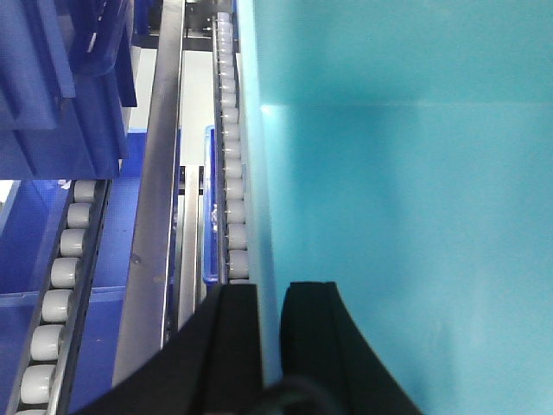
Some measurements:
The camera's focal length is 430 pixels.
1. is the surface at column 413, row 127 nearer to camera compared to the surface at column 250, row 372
No.
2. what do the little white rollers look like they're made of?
plastic, by the look of it
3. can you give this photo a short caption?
a gripper's dark fingertips over the edge of an empty light blue bin beside some roller tracks.
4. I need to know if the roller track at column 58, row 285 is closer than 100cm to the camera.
Yes.
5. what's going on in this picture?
a wrist camera looks down past blurry black gripper fingers at a pale blue bin with nothing visible in it, with metal rails, white rollers and darker blue plastic parts on the left.
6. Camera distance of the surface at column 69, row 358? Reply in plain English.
The camera sees the surface at column 69, row 358 at a depth of 37.6cm.
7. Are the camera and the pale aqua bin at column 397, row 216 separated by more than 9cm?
Yes.
